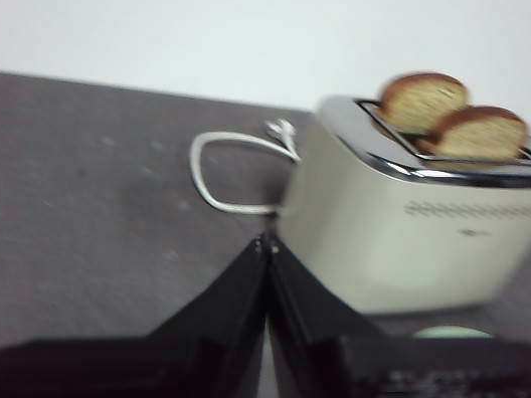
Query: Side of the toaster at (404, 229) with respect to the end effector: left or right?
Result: Right.
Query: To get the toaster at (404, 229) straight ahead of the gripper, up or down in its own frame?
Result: Down.
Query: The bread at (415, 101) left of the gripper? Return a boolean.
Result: False
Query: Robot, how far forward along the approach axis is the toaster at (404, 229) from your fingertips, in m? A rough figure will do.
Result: Around 0.22 m.
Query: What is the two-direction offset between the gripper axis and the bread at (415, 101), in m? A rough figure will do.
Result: Right: 0.15 m / down: 0.03 m.
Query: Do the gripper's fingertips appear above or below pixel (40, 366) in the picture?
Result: Above.
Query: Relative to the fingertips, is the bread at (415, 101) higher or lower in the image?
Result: Higher.
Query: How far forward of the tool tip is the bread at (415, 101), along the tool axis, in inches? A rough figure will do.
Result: Around 13 in.
